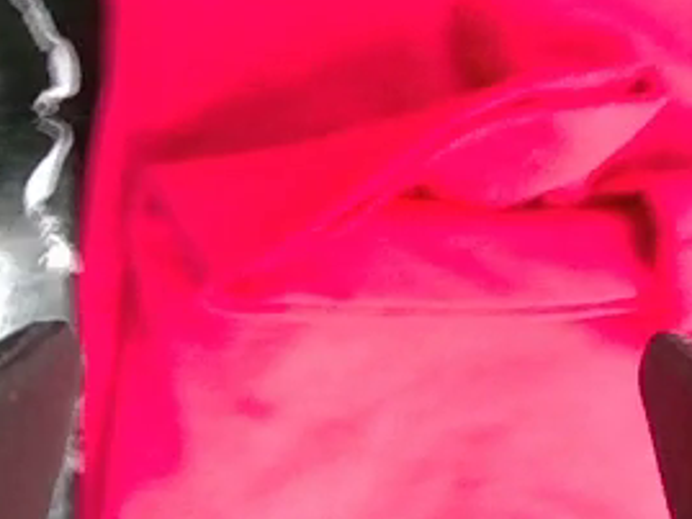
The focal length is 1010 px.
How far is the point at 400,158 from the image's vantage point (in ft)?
0.596

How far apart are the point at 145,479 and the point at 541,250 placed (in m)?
0.100

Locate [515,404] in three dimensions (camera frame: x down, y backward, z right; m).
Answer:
(0.037, -0.255, 0.043)

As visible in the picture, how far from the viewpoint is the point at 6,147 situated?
0.184 meters

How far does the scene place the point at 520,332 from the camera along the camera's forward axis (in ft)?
0.793

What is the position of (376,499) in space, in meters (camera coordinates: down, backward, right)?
(0.057, -0.242, 0.008)

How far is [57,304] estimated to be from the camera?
19.9 cm

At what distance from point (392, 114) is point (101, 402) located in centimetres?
8.3

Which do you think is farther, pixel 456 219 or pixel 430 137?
pixel 456 219

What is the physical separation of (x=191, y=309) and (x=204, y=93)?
41mm

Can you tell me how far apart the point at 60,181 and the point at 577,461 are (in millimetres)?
163

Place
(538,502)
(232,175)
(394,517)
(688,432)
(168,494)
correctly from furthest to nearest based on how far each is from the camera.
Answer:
(538,502)
(394,517)
(168,494)
(232,175)
(688,432)

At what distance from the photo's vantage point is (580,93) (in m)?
0.200

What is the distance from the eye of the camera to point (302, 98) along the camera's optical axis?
0.197 m

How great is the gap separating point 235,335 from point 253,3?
6.5 cm

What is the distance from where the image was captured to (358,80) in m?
0.202

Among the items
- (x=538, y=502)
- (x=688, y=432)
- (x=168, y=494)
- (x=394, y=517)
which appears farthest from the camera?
(x=538, y=502)

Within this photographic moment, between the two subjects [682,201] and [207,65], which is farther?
[682,201]

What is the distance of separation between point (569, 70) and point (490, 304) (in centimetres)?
5.5

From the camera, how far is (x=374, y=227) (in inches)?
7.94

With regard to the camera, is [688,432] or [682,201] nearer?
[688,432]

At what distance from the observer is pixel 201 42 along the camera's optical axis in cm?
18.3

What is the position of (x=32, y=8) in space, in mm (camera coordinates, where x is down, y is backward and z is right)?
(-45, -178, -56)
